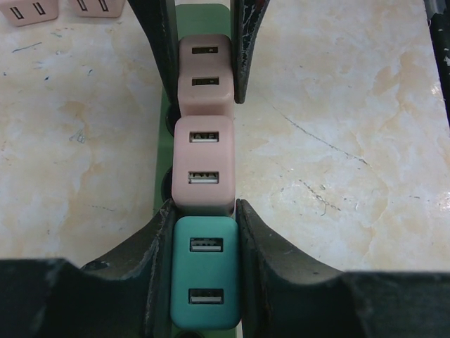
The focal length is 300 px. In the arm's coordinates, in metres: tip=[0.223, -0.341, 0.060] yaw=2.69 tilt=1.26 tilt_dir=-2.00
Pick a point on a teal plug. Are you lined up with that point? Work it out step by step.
Teal plug: pixel (205, 264)
Where the gripper would land if lowered straight down: (207, 208)
Gap right in the image ≈ 0.002 m
Gap up in the image ≈ -0.029 m
Image right, in the arm's axes = (cos(yaw), sin(yaw)) = (cos(2.69), sin(2.69)) = (-0.900, 0.436)
Image up, in the arm's axes = (-sin(yaw), cos(yaw)) = (-0.436, -0.900)
Move = gap right · image right + gap up · image up = 0.002 · (-0.900, 0.436) + (-0.029) · (-0.436, -0.900) = (0.011, 0.027) m
Goal = tip + move = (0.223, -0.341) + (0.011, 0.027) = (0.234, -0.314) m
Distance to move = √(0.011² + 0.027²) = 0.029 m
Lined up (within 0.02 m)? 0.029 ≥ 0.02, so no
